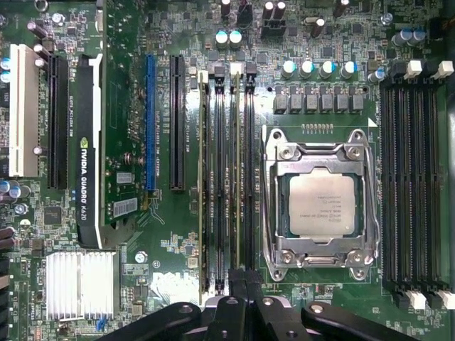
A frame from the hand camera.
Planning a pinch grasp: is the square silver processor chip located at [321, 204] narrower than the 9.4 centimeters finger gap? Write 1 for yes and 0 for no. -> 1
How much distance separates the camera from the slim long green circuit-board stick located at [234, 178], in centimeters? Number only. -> 19.1
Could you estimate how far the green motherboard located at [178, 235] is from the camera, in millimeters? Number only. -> 192
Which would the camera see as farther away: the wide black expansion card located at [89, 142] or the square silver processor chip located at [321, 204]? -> square silver processor chip
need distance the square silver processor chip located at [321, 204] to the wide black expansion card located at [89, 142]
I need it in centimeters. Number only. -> 14.2
